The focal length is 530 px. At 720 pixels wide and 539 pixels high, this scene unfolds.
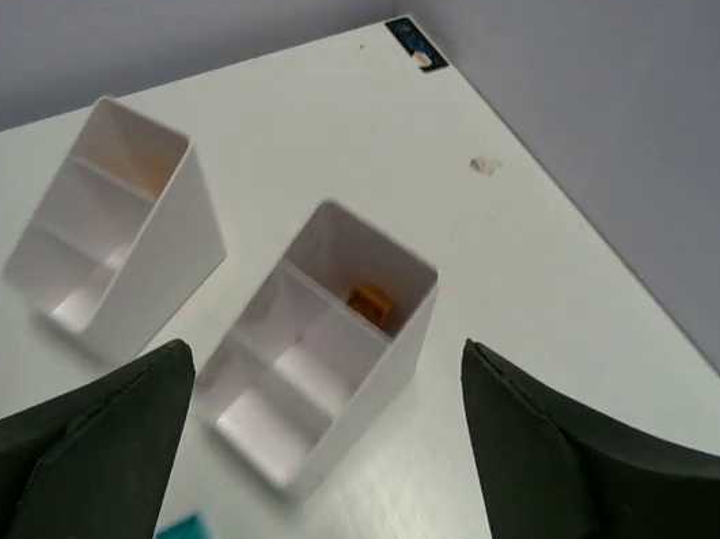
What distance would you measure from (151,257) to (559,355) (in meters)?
0.323

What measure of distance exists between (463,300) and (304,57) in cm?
37.0

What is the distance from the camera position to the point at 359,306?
37.7 centimetres

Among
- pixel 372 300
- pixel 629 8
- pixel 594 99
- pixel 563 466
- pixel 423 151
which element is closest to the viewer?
pixel 563 466

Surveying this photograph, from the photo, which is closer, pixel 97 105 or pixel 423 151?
pixel 97 105

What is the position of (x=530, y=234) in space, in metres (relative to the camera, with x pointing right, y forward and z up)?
(0.157, 0.496, 0.032)

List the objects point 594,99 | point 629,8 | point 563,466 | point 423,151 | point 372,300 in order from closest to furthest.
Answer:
point 563,466
point 372,300
point 629,8
point 594,99
point 423,151

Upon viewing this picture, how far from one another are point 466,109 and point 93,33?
0.412 meters

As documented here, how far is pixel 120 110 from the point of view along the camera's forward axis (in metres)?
0.392

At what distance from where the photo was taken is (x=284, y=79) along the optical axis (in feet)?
2.039

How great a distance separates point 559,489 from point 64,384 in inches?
16.92

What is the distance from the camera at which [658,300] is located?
45.3 centimetres

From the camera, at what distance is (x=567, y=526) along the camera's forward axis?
0.250 ft

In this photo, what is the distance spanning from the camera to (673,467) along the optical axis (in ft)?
0.209

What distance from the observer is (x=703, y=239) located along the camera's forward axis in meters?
0.390

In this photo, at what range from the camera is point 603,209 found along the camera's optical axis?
0.477 meters

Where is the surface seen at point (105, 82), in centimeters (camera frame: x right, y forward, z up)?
(-29.7, 61.9, 21.8)

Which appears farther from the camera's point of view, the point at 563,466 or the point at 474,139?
the point at 474,139

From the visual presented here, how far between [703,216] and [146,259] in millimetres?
399

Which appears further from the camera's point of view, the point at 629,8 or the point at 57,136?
the point at 57,136

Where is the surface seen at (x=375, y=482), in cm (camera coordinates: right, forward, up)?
(1.1, 37.2, -15.2)

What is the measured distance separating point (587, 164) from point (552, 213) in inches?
2.13

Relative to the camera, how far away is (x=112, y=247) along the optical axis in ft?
1.542
